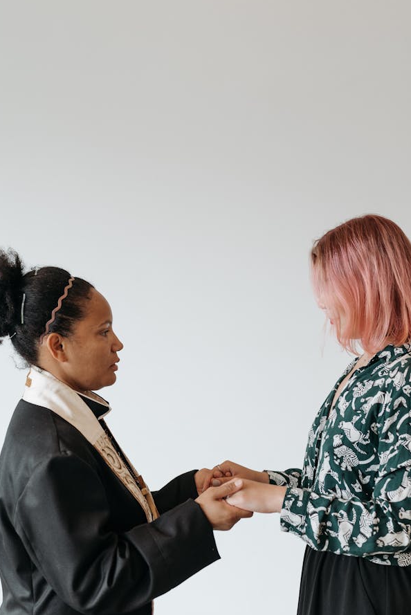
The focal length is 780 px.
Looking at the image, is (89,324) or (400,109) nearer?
(89,324)

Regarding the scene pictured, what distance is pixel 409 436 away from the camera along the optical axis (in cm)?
154

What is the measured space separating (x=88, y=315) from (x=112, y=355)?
0.11m

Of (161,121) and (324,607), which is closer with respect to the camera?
(324,607)

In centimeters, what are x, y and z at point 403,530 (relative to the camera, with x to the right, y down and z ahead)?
(39, 44, 154)

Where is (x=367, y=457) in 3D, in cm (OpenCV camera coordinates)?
(33, 31, 163)

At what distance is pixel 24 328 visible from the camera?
1.64 m

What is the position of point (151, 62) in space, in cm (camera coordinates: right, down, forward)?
(-22, -98, 309)

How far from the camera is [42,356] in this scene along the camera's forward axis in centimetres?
165

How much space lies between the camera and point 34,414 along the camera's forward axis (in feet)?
5.16

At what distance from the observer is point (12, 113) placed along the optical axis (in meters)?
3.18

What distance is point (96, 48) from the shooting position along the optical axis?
312 centimetres

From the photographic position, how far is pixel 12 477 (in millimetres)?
1535

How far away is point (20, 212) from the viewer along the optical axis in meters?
3.17

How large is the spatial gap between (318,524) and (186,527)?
269mm

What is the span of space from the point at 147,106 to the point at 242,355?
41.7 inches

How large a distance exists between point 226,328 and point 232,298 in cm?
12

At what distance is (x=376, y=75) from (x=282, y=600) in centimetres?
207

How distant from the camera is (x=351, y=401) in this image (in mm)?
1663

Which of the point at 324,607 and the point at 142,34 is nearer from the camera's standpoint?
the point at 324,607

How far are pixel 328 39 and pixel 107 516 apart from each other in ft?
7.18
